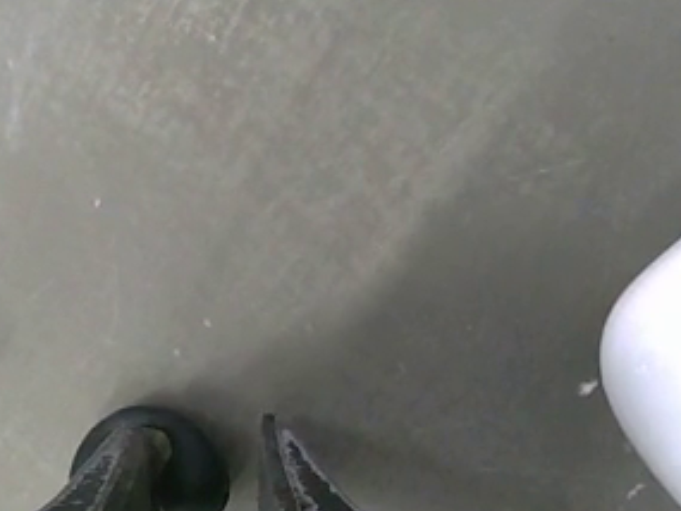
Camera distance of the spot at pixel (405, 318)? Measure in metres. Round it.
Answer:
Approx. 0.14 metres
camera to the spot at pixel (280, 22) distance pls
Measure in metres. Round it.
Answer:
Approx. 0.14 metres
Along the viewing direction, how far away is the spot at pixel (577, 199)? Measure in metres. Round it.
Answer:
Approx. 0.13 metres
